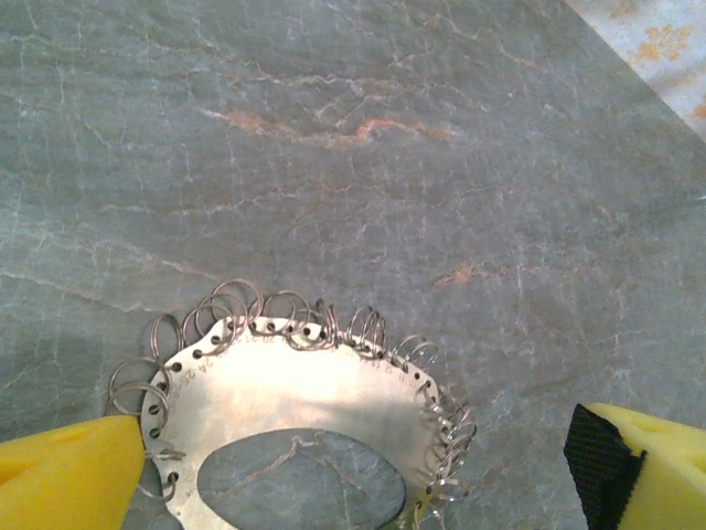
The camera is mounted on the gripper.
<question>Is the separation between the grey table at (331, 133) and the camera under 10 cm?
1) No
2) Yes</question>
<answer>1</answer>
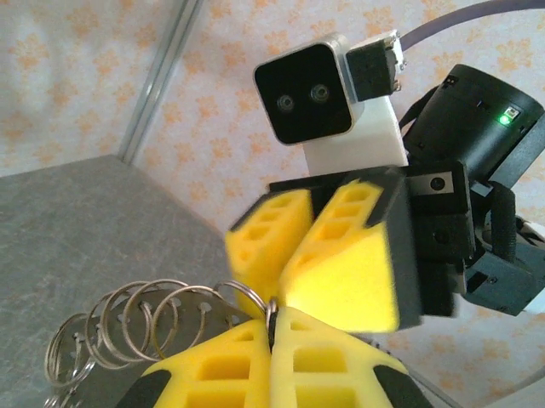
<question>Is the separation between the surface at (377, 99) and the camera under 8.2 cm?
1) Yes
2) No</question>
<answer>2</answer>
